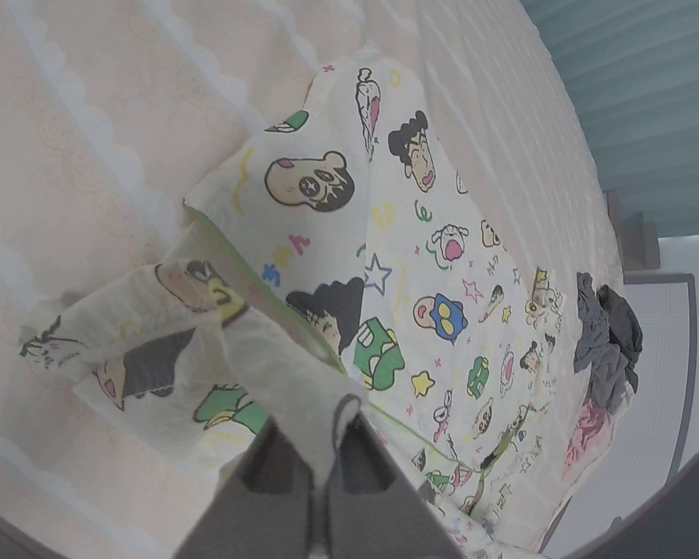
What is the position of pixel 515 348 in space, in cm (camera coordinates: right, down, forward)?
(22.1, 9.6, 35.0)

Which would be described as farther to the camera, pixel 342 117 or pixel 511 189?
pixel 511 189

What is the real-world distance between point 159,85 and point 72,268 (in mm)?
111

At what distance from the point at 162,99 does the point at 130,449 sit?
0.634ft

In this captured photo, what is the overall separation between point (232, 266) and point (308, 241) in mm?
42

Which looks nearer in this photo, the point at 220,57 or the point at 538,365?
the point at 220,57

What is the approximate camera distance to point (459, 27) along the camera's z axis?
0.30 meters

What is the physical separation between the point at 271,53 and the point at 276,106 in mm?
45

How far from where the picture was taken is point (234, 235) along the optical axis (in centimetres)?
13.0

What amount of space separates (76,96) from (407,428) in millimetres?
305

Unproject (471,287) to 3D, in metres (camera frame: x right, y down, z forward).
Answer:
(0.119, 0.010, 0.267)

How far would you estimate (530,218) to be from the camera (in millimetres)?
389

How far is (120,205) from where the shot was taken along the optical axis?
0.11 m

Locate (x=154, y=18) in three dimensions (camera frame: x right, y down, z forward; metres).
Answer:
(-0.119, -0.160, 0.101)

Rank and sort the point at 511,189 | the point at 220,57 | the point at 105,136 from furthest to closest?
1. the point at 511,189
2. the point at 220,57
3. the point at 105,136

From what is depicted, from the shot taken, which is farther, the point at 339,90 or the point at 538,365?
the point at 538,365

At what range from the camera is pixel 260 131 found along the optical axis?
14.9cm

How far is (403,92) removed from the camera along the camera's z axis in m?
0.18

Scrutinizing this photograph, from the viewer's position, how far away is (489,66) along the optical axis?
34.5cm

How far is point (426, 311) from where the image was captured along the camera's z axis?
8.97 inches

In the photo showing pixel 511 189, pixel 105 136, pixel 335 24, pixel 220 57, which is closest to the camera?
pixel 105 136

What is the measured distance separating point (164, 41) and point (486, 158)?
0.34m

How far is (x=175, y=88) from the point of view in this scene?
11.7cm
